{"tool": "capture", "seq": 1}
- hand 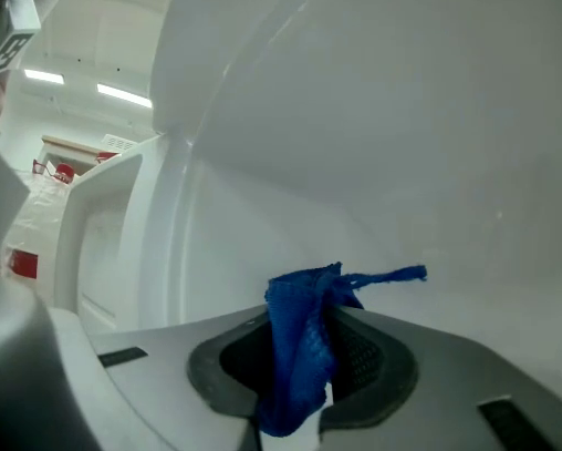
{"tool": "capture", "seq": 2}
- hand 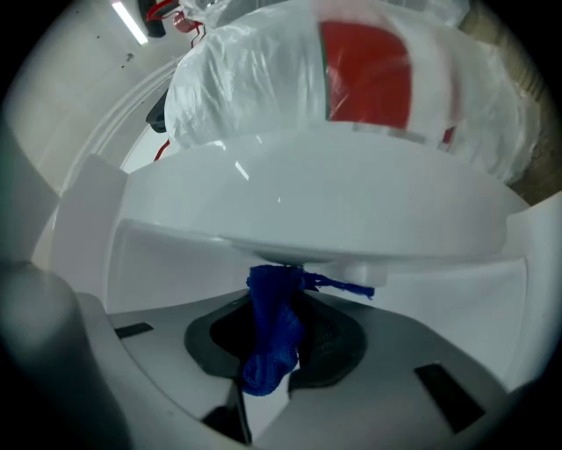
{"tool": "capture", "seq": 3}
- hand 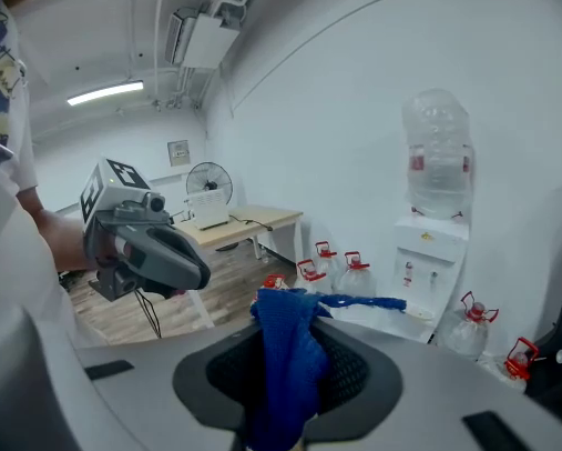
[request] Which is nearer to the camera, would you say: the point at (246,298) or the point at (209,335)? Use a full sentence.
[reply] The nearer to the camera, of the point at (246,298) and the point at (209,335), is the point at (209,335).
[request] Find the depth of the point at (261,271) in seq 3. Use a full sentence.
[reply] In camera coordinates, the point at (261,271) in seq 3 has a depth of 202.5 cm.
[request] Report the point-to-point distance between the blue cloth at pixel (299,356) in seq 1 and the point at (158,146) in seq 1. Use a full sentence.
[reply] distance from the blue cloth at pixel (299,356) in seq 1 to the point at (158,146) in seq 1 is roughly 17.7 cm
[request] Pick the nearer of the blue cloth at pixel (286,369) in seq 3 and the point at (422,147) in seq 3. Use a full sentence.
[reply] Comparing the blue cloth at pixel (286,369) in seq 3 and the point at (422,147) in seq 3, the smaller distance from the camera belongs to the blue cloth at pixel (286,369) in seq 3.
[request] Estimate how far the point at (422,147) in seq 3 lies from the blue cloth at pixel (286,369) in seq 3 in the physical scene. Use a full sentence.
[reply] Taking depth into account, the blue cloth at pixel (286,369) in seq 3 and the point at (422,147) in seq 3 are 78.4 cm apart.
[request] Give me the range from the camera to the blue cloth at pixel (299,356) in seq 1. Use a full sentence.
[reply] The z-distance from the camera to the blue cloth at pixel (299,356) in seq 1 is 7.8 cm.
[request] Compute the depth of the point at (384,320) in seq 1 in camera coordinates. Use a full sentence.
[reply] The scene depth at the point at (384,320) in seq 1 is 6.7 cm.
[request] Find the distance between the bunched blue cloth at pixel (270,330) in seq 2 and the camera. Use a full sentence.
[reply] Relative to the camera, the bunched blue cloth at pixel (270,330) in seq 2 sits at a depth of 7.6 cm.
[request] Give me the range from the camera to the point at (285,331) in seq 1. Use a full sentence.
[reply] The distance from the camera to the point at (285,331) in seq 1 is 8.1 cm.
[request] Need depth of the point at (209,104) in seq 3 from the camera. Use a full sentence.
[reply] The point at (209,104) in seq 3 appears at a camera distance of 319.2 cm.
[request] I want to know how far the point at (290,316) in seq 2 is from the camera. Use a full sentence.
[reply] From the lens, the point at (290,316) in seq 2 is about 7.8 cm away.
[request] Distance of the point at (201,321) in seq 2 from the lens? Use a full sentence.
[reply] Along the camera's viewing axis, the point at (201,321) in seq 2 is 5.1 cm out.
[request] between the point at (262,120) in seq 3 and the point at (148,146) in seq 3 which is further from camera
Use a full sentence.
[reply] Ranking the point at (262,120) in seq 3 and the point at (148,146) in seq 3 by depth, the farther comes out as the point at (148,146) in seq 3.
